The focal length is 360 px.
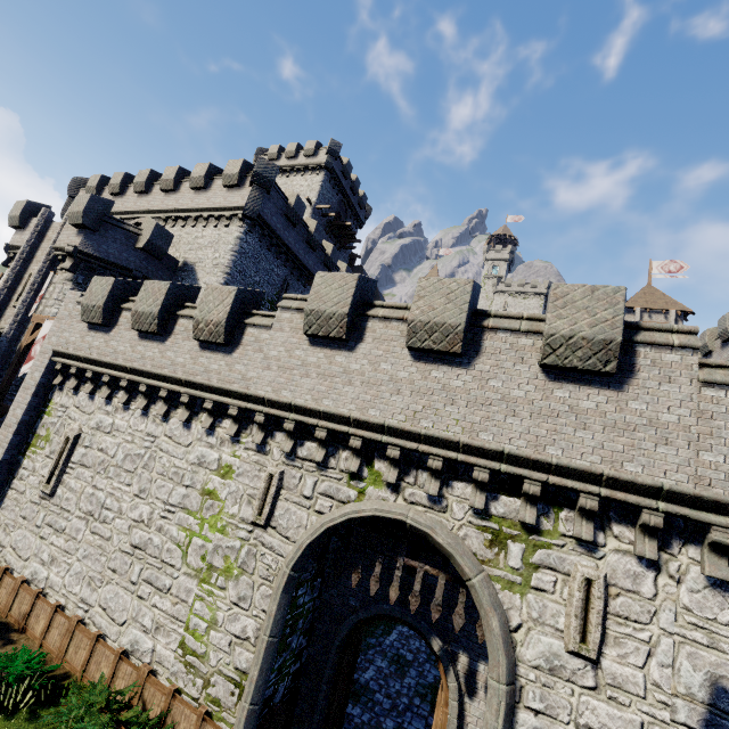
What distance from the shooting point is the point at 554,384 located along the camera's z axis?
7.72 meters

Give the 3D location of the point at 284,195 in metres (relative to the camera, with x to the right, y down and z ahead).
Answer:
(-5.55, -11.69, 25.19)

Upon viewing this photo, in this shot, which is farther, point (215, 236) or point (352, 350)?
point (215, 236)

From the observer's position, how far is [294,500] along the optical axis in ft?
31.0

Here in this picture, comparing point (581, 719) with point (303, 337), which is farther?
point (303, 337)

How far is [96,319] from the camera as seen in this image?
1359cm

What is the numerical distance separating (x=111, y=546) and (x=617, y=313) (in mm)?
14824

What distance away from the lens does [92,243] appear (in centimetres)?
2083

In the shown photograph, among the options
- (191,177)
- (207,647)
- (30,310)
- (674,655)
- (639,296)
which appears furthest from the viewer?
(639,296)

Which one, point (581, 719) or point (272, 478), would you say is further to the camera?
point (272, 478)

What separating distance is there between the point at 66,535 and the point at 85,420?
3817mm

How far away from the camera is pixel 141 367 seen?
1230 centimetres

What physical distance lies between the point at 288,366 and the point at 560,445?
22.7ft

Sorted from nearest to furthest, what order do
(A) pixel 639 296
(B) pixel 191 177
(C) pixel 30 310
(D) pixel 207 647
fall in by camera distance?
(D) pixel 207 647 < (C) pixel 30 310 < (B) pixel 191 177 < (A) pixel 639 296

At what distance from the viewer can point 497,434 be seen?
7.80 metres

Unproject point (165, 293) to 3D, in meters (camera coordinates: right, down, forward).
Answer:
(-6.75, -2.42, 12.38)

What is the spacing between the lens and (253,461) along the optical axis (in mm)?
10242

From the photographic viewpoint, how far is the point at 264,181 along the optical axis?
75.5 feet

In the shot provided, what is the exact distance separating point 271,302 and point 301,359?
56.6 feet

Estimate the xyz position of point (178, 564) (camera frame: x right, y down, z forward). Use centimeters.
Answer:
(-515, 553, 1009)

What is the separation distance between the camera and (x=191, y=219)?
25.0 meters

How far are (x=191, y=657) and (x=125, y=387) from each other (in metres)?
8.38

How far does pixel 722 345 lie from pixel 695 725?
101ft
